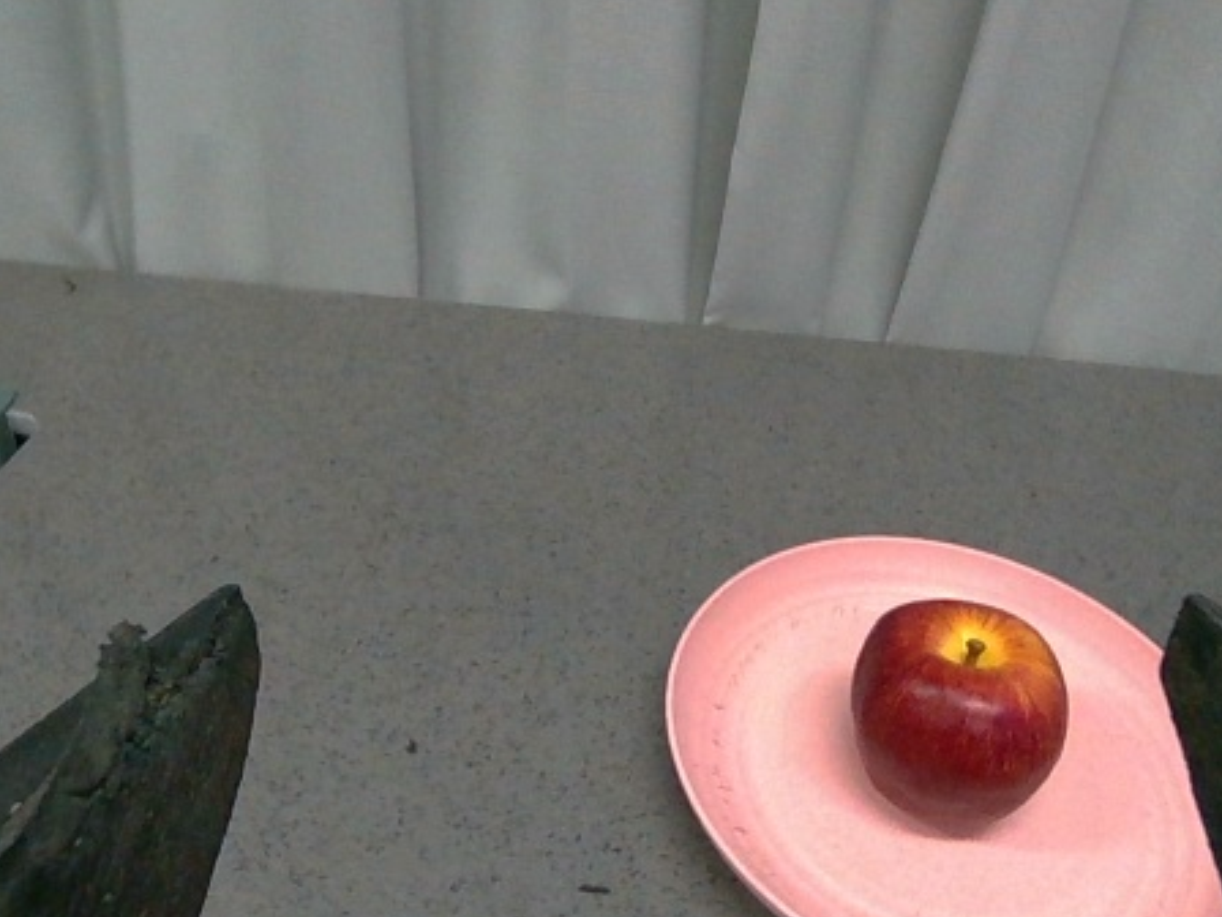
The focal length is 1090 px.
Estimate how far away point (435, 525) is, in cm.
56.8
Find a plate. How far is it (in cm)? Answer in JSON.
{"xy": [1078, 910], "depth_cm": 39.4}
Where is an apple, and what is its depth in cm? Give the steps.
Location: (958, 683)
Opposite edges: (960, 599), (960, 831)
Apparent size = 831 - 599 = 232 px
True size ≈ 8.5 cm
Distance = focal length × true size / apparent size = 1090 × 8.5 / 232 = 39.9 cm
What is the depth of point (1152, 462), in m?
0.657
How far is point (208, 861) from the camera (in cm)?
9.0
